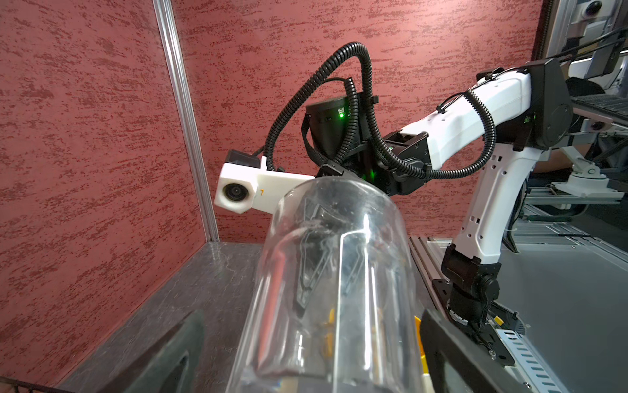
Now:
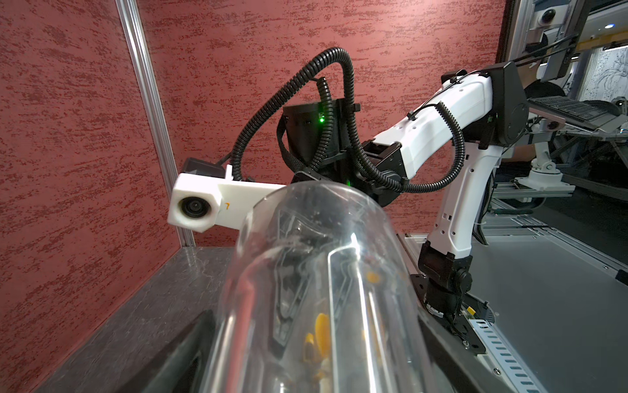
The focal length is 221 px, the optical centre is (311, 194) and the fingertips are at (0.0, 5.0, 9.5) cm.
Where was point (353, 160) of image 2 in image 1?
[374, 151]
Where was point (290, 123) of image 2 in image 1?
[313, 121]
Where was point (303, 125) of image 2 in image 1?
[325, 122]
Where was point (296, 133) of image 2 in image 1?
[319, 130]
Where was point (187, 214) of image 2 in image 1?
[229, 197]
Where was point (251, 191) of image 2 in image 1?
[282, 180]
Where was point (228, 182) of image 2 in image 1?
[263, 172]
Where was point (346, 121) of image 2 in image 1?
[365, 113]
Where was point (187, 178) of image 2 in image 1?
[229, 167]
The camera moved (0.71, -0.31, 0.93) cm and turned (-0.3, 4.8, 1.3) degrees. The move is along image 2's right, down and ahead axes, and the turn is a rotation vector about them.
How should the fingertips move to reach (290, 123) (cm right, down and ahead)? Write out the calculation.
Same point in image 1: (313, 121)
Lens distortion: small
Without the rotation = (313, 121) rotated by (0.3, -4.8, -1.3) degrees = (293, 120)
Parallax in x = 293 - 290 = 3 px, too small to triangulate
Estimated depth ≈ 21.8 cm
Right of the camera ≈ -2.1 cm
Down from the camera ≈ -6.6 cm
Offset = (right, down, depth) - fingertips = (-2.1, -6.6, 21.8) - (0.0, 5.0, 9.5) = (-2.1, -11.6, 12.3) cm
Is that point where the fingertips would close? no
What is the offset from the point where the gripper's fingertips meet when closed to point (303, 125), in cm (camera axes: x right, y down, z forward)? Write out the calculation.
Same point in image 1: (325, 122)
Lens distortion: small
Without the rotation = (325, 122) rotated by (0.3, -4.8, -1.3) degrees = (305, 121)
Parallax in y = 121 - 125 = -4 px, too small to triangulate
Estimated depth ≈ 21.2 cm
Right of the camera ≈ -0.8 cm
Down from the camera ≈ -6.2 cm
Offset = (right, down, depth) - fingertips = (-0.8, -6.2, 21.2) - (0.0, 5.0, 9.5) = (-0.8, -11.2, 11.7) cm
Is that point where the fingertips would close? no
